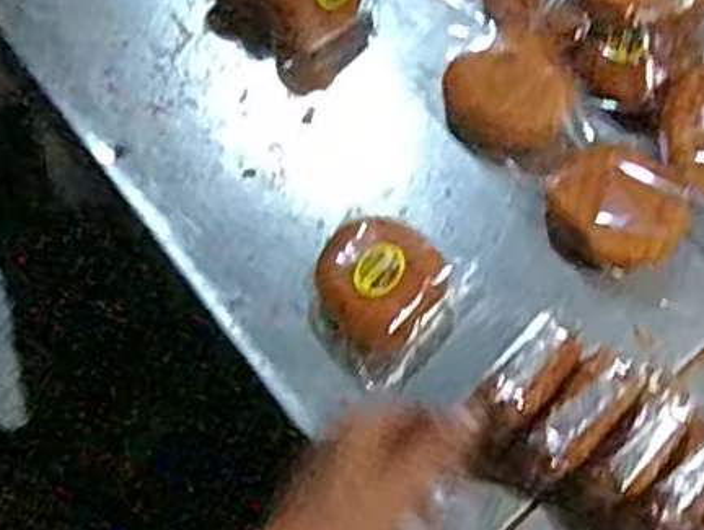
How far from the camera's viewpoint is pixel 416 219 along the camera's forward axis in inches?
29.23

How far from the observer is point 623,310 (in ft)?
2.361

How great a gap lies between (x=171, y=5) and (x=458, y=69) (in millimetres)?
257

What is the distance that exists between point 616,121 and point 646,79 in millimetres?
42

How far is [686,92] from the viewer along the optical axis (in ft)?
2.408

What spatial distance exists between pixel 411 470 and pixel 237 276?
28.4 cm

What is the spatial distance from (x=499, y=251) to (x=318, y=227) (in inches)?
5.50

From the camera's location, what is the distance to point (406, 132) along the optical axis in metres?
0.777

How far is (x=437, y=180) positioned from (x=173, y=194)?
20.9 centimetres

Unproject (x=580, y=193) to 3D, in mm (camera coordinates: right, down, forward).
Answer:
(180, -57, 736)

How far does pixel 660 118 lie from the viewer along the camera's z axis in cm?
73.5

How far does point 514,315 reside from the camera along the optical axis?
28.20 inches

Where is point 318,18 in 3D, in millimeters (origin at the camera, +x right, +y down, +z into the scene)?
(-27, -203, 772)

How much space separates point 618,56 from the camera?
746 millimetres

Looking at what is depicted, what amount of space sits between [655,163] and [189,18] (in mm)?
414

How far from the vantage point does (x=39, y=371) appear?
3.563ft

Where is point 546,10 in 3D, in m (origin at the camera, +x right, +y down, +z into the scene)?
(0.167, -0.217, 0.787)

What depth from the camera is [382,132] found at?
2.554 ft
